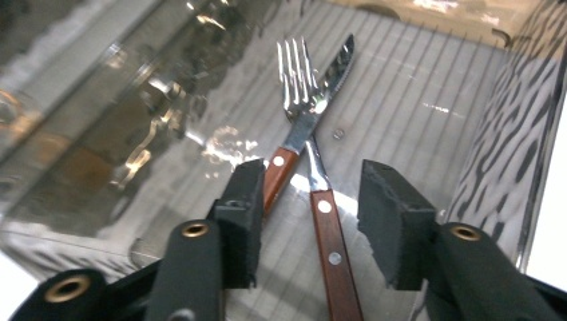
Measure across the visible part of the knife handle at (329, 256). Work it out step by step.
Physical size ≈ 1.4 cm
Endpoints: (320, 259), (346, 253)
Size in the image = sqrt((346 - 320)^2 + (259 - 253)^2) = 27 px
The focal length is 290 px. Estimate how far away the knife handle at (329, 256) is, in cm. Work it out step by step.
Distance from the camera = focal length * physical size / size in the image = 290 * 1.4 / 27 = 15.0 cm
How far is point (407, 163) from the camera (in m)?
0.173
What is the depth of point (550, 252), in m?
0.083
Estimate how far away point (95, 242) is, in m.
0.171
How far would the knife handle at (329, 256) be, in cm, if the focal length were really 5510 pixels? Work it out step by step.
Distance from the camera = focal length * physical size / size in the image = 5510 * 1.4 / 27 = 285.7 cm
